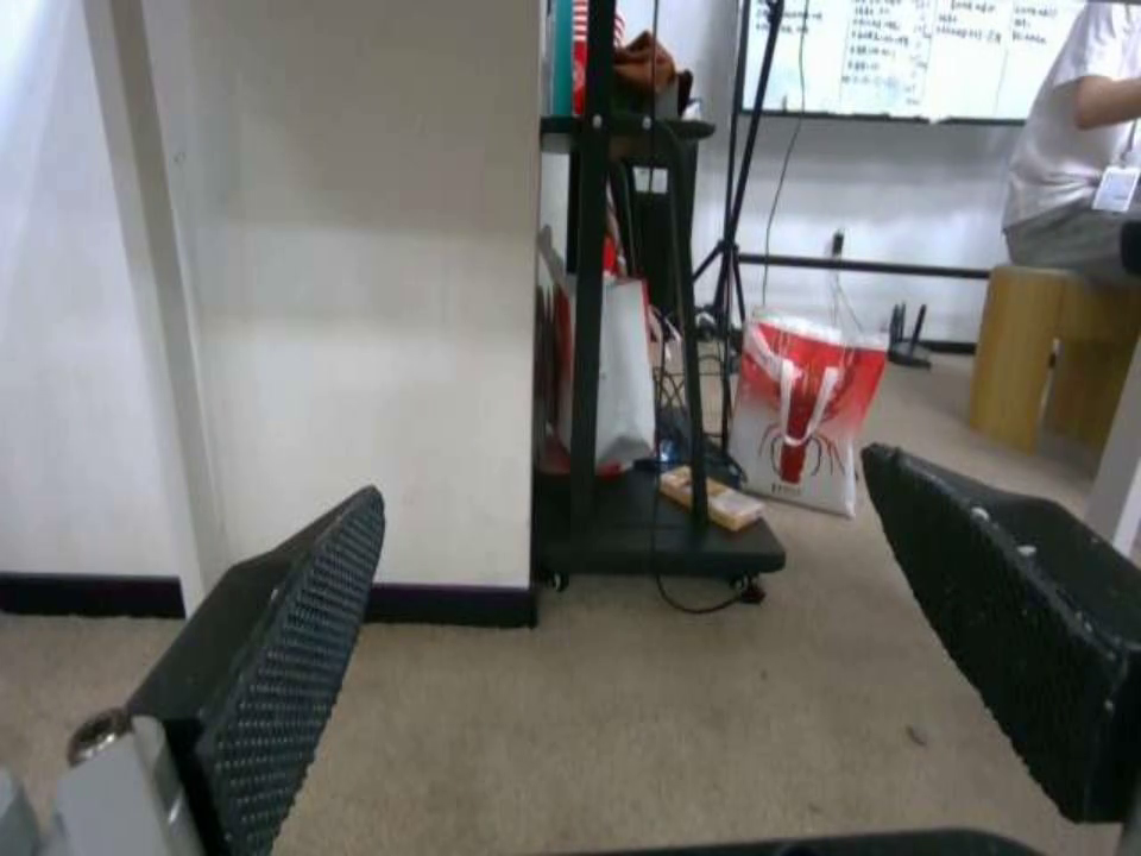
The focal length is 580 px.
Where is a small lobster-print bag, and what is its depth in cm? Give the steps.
Pixel: (808, 415)
Endpoints: (735, 397), (861, 424)
Span in pixels = √((861 − 735)² + (424 − 397)²) = 129 px
Real span ≈ 26.3 cm
Distance = focal length × real span ÷ span in pixels = 580 × 26.3 ÷ 129 = 118.2 cm
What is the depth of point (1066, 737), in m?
0.071
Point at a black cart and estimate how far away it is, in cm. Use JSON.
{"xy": [643, 524], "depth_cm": 98.8}
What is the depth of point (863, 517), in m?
1.272
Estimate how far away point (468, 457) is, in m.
0.806
